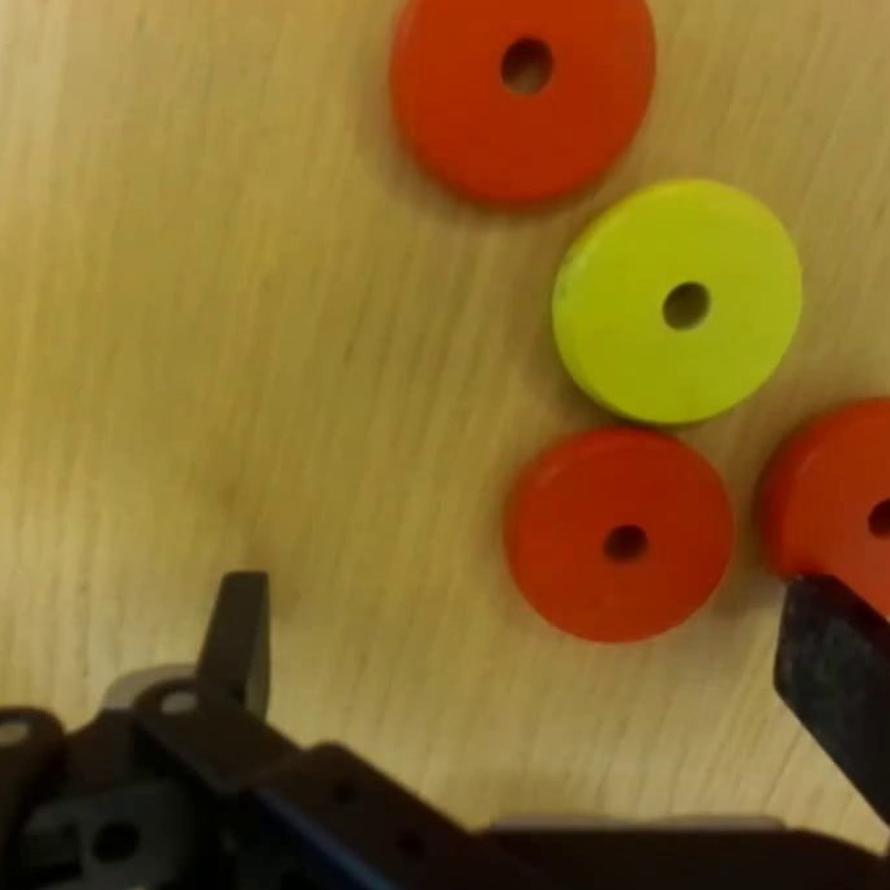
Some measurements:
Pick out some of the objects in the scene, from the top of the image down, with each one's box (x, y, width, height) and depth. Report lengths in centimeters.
- red wooden disc: [390, 0, 265, 205], 13.2 cm
- yellow wooden disc: [552, 180, 251, 244], 14.6 cm
- red wooden disc: [505, 428, 228, 214], 16.0 cm

